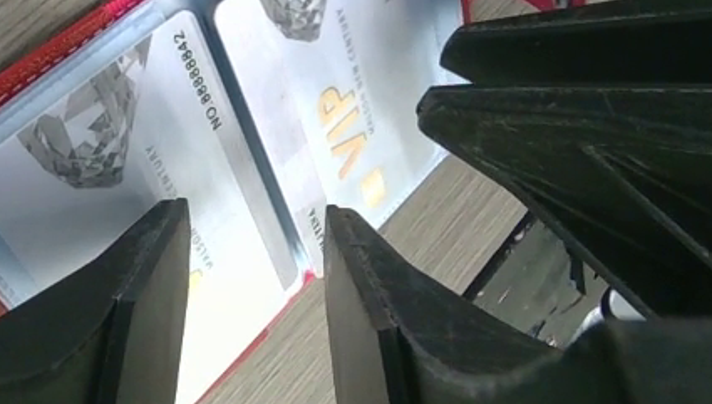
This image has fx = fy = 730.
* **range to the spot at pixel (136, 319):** 88 mm
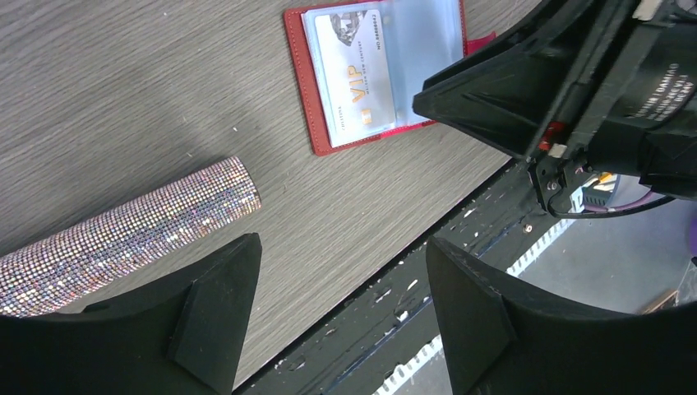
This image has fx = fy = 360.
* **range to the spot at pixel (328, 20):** 252 mm
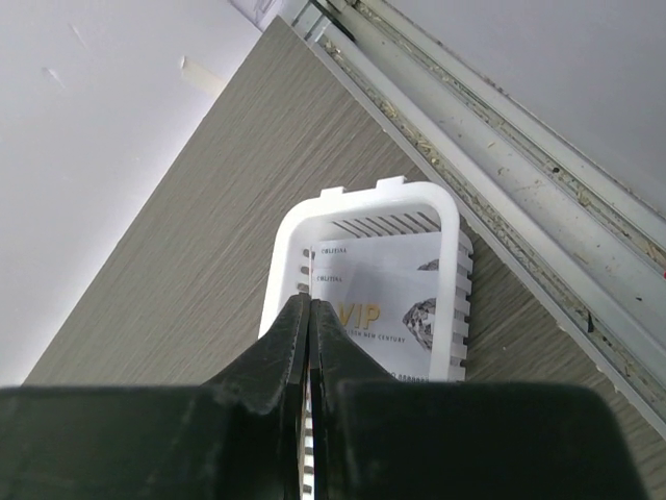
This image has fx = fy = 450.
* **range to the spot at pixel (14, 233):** 440 mm
